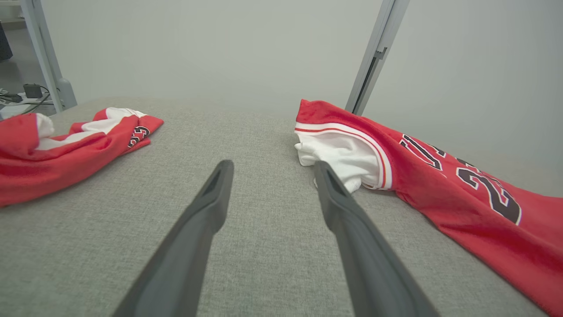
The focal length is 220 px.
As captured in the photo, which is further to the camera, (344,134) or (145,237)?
(344,134)

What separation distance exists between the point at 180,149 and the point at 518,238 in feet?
1.262

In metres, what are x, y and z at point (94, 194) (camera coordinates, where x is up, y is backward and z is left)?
(-0.041, -0.203, 0.180)

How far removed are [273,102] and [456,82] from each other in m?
0.597

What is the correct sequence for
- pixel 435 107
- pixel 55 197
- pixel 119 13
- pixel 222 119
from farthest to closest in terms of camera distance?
pixel 435 107, pixel 119 13, pixel 222 119, pixel 55 197

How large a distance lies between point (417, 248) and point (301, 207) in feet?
0.396

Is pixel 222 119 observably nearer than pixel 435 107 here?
Yes

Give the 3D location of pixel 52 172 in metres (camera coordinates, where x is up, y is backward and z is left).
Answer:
(-0.018, -0.178, 0.198)

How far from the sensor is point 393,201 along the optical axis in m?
0.255

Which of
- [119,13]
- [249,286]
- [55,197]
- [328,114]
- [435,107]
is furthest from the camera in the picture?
[435,107]

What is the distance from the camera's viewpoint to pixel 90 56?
67.6cm

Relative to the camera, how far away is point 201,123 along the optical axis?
354 mm

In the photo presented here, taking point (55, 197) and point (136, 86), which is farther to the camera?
point (136, 86)

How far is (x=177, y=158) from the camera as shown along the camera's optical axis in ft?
0.866

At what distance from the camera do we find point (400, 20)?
59.3 cm

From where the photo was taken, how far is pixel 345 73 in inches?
26.61

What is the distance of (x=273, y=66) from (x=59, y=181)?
1.961ft

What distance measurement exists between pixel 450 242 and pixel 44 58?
3.820 feet

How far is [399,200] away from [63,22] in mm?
1001

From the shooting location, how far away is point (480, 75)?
2.158 ft

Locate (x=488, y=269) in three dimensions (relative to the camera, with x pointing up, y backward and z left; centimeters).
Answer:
(-11.5, -20.0, -20.4)

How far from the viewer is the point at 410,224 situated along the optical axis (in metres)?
0.231

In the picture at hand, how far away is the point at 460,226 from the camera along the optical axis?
8.66 inches
